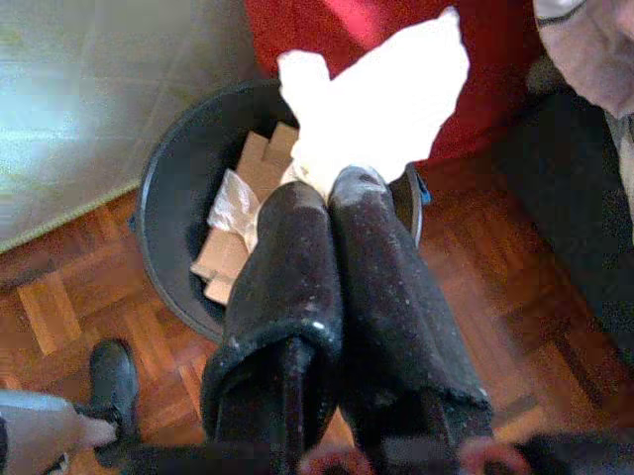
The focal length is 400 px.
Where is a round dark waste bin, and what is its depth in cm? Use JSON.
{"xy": [201, 145], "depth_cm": 44.6}
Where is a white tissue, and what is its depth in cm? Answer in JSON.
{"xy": [374, 118], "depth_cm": 10.8}
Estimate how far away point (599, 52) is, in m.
0.327
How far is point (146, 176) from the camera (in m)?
0.402
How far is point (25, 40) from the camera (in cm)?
34.6
